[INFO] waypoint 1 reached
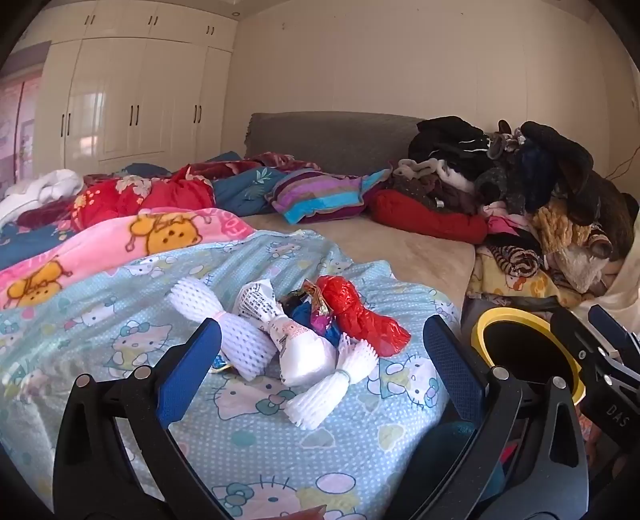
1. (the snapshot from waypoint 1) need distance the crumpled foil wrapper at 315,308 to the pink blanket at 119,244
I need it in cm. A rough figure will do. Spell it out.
Forty-nine centimetres.
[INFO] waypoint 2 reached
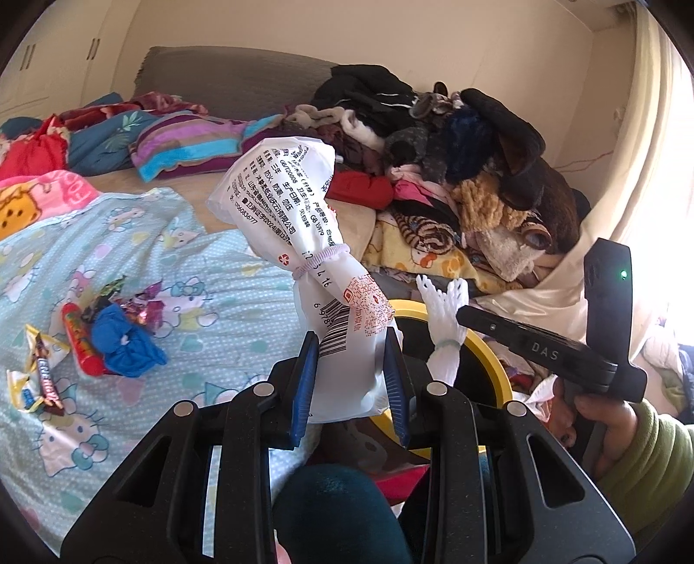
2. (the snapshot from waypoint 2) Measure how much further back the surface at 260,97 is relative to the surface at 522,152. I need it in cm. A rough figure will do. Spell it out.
Sixty-one centimetres.
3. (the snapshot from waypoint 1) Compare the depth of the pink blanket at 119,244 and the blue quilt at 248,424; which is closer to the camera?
The blue quilt.
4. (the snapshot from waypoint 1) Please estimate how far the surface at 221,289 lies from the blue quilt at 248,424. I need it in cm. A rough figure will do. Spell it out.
Twenty-six centimetres.
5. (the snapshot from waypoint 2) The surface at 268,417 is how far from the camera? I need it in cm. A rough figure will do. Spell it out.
Seven centimetres.
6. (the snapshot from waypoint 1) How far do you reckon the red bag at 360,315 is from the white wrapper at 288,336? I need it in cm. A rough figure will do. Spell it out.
Ten centimetres.
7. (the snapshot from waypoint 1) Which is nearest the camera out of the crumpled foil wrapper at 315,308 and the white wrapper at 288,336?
The white wrapper.
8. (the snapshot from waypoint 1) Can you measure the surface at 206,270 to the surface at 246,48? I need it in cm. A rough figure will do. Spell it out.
Three hundred thirteen centimetres.
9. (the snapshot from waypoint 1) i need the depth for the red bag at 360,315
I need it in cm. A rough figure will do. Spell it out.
Thirty-one centimetres.
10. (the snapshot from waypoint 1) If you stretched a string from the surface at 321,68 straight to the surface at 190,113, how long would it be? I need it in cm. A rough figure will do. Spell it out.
One hundred fifty-eight centimetres.
